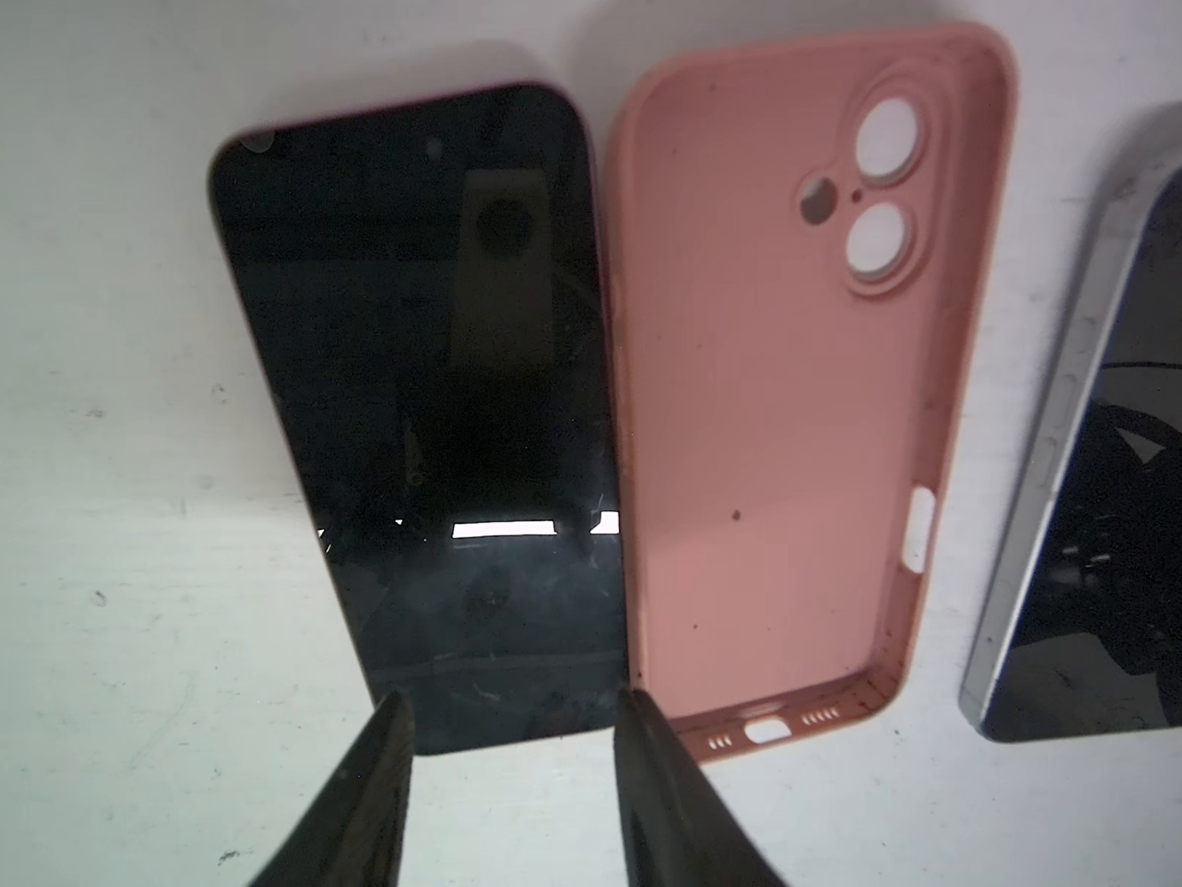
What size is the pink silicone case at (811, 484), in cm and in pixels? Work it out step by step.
True size ≈ 16.2 cm
Endpoints: (811, 42), (811, 733)
Size in pixels = 733 − 42 = 691 px
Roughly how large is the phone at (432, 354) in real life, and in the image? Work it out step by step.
True size ≈ 14.8 cm
Endpoints: (388, 107), (503, 742)
Size in pixels = √((503 − 388)² + (742 − 107)²) = 645 px
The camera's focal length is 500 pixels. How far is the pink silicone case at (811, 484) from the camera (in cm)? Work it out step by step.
Depth = focal length × true size ÷ size in pixels = 500 × 16.2 ÷ 691 = 11.7 cm
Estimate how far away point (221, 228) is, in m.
0.095
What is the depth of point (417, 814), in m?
0.161
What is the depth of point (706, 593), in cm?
13.4
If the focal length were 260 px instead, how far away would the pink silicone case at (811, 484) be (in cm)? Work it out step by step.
Depth = focal length × true size ÷ size in pixels = 260 × 16.2 ÷ 691 = 6.1 cm
